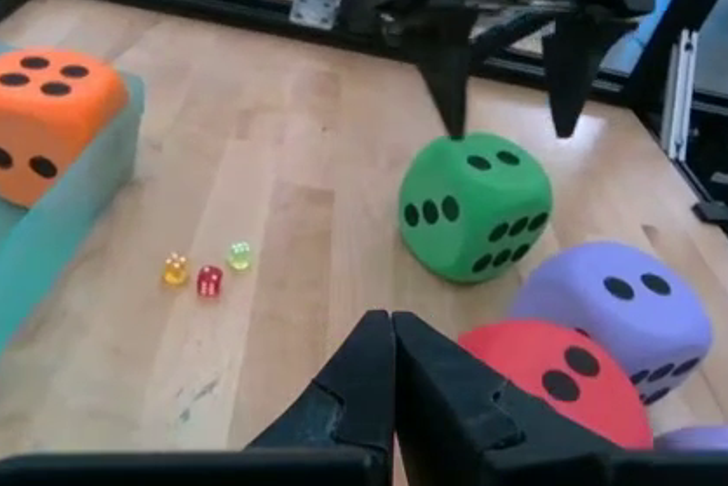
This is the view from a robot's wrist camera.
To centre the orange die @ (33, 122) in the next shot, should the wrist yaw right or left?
left

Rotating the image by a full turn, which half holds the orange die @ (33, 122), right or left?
left

